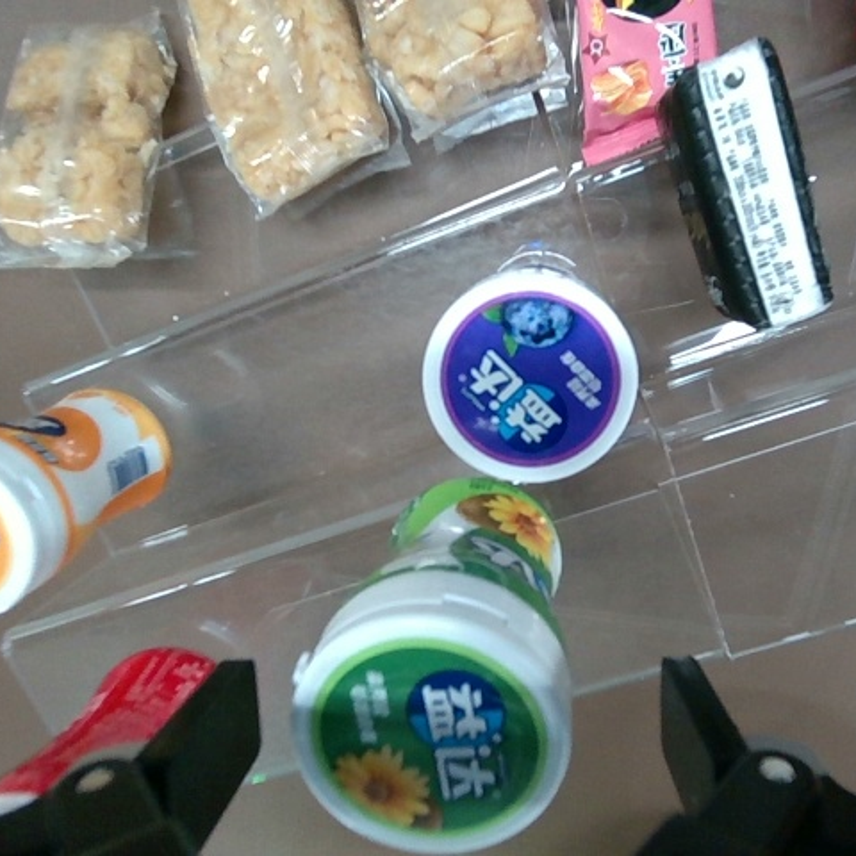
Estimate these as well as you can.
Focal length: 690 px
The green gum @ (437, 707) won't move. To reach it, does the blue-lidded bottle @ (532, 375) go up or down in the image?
down

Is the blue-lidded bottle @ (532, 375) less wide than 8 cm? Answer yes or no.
yes

